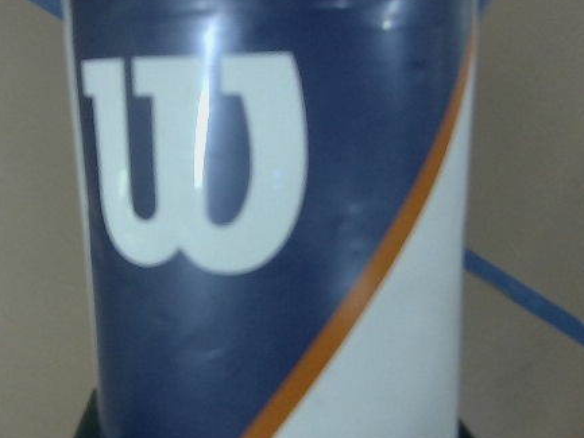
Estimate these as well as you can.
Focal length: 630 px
What is the current distance between the fingertips and the can at (270, 18) (cm)?
Answer:
11.2 centimetres
